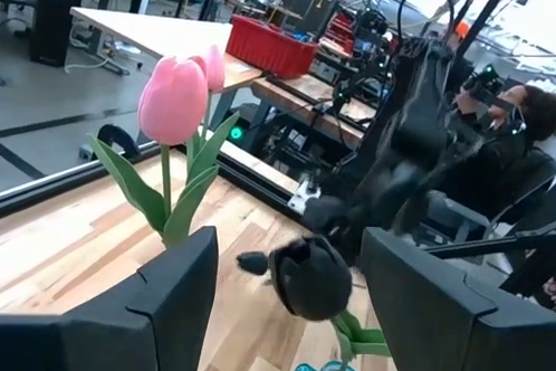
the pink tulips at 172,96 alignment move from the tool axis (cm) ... left 5.3 / up 3.5
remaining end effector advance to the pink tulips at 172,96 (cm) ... 8.0
